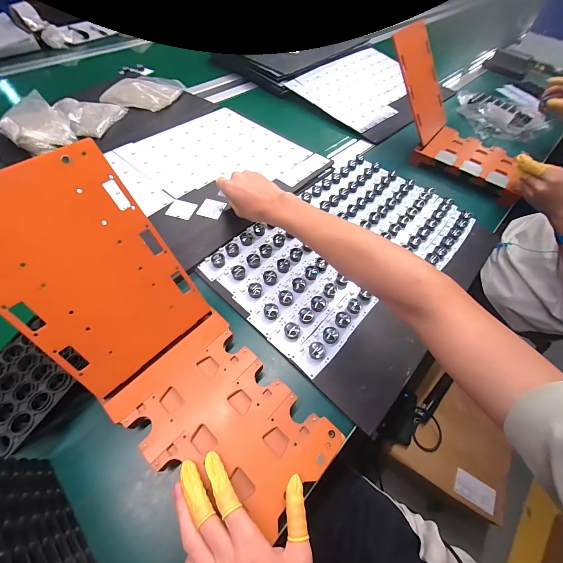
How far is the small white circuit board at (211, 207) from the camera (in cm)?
53.2
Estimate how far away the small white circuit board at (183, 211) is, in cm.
52.4
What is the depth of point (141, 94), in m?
0.746
